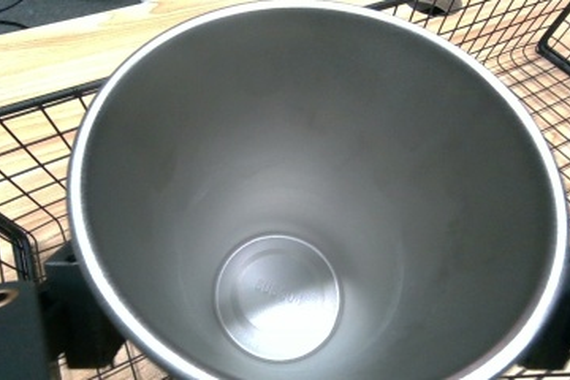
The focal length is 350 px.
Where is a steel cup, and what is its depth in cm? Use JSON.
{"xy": [311, 197], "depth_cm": 12.3}
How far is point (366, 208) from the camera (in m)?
0.11
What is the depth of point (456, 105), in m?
0.07
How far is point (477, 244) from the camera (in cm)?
6.8
